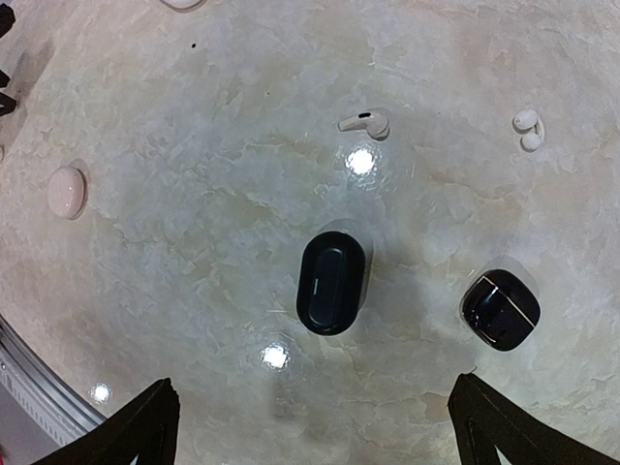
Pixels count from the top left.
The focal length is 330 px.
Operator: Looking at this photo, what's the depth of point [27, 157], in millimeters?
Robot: 278 mm
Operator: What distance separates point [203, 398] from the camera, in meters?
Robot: 0.244 m
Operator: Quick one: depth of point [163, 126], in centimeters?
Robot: 23.9 cm
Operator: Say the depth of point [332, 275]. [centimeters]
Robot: 19.6 cm
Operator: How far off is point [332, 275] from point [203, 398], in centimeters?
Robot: 16.2 cm
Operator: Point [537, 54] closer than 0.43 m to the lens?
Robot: yes
